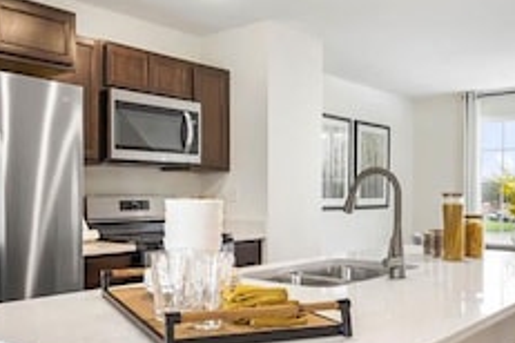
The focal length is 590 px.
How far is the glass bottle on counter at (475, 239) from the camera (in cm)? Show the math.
Endpoints: (474, 213), (474, 259)
Real size ~ 21.1 cm
Apparent size = 259 - 213 = 46 px
Distance from the camera = focal length * real size / apparent size = 590 * 21.1 / 46 = 270.6 cm
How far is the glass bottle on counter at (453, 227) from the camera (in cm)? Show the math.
Endpoints: (453, 193), (453, 261)
Real size ~ 30.6 cm
Apparent size = 261 - 193 = 68 px
Distance from the camera = focal length * real size / apparent size = 590 * 30.6 / 68 = 265.5 cm
